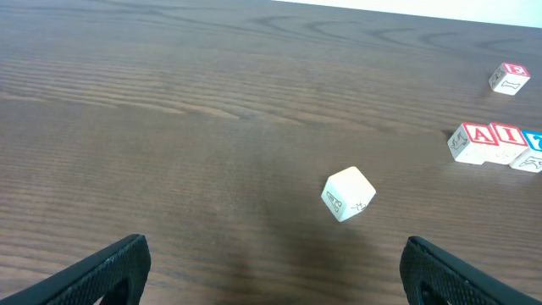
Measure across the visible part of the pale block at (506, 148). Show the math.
Real span ≈ 4.0 cm
Endpoints: (505, 163), (510, 125)
Span in the image = √((510 − 505)² + (163 − 125)²) = 38 px
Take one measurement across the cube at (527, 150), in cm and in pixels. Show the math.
Real span ≈ 4.2 cm
Endpoints: (524, 171), (531, 131)
Span in the image = √((531 − 524)² + (171 − 131)²) = 41 px
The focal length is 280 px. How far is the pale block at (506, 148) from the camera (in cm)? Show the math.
Distance = focal length × real span ÷ span in the image = 280 × 4.0 ÷ 38 = 29.5 cm
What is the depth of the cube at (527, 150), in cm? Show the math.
Distance = focal length × real span ÷ span in the image = 280 × 4.2 ÷ 41 = 28.7 cm
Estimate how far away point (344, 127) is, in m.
0.316
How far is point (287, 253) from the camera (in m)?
0.216
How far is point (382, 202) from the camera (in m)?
0.255
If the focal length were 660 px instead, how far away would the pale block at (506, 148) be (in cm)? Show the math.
Distance = focal length × real span ÷ span in the image = 660 × 4.0 ÷ 38 = 69.5 cm
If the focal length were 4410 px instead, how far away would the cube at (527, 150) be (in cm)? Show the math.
Distance = focal length × real span ÷ span in the image = 4410 × 4.2 ÷ 41 = 451.8 cm
